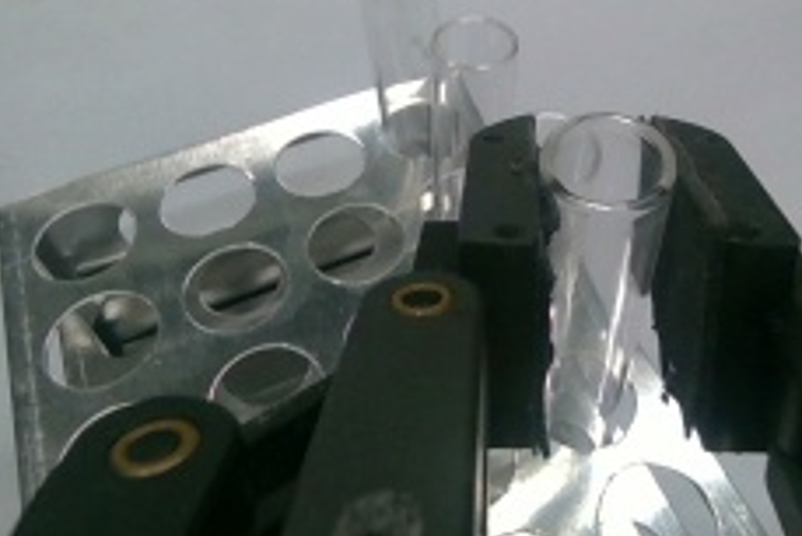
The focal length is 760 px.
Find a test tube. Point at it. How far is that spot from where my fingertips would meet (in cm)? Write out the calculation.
Where the fingertips would meet: at (582, 185), depth: about 11.2 cm
Test tube: at (604, 155), depth: about 10.3 cm
Ahead = object depth - fingertip depth = 10.3 - 11.2 = -0.9 cm
Right of the fingertips: about 0.2 cm
Down from the fingertips: about -0.4 cm
Straight-line distance = sqrt(ahead^2 + right^2 + down^2) = sqrt((-0.9)^2 + 0.2^2 + (-0.4)^2) = 1.0 cm
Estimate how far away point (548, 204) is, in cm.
9.3
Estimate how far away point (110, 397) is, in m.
0.12
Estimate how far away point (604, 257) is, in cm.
9.4
